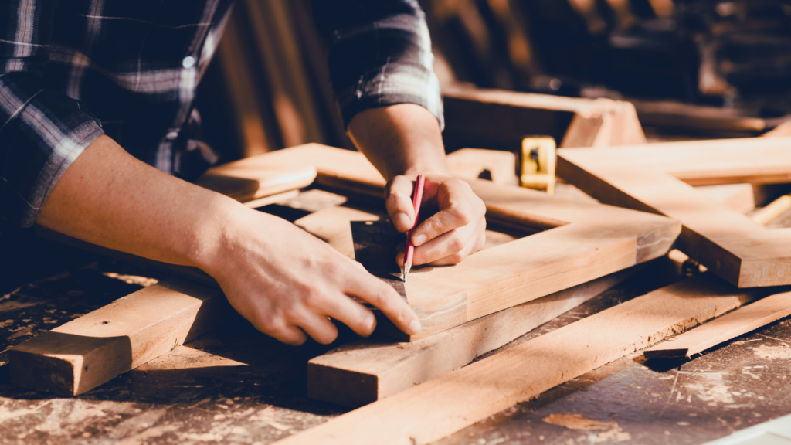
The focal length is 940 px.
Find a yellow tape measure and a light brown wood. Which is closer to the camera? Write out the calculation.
Yellow tape measure: pixel (538, 163), depth ≈ 116.6 cm
Light brown wood: pixel (531, 365), depth ≈ 70.7 cm
Depths: 70.7 < 116.6
Closer: light brown wood
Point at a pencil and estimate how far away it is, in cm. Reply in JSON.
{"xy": [409, 233], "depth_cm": 77.6}
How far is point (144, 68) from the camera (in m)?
0.928
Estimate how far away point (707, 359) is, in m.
0.745
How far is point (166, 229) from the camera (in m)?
0.705
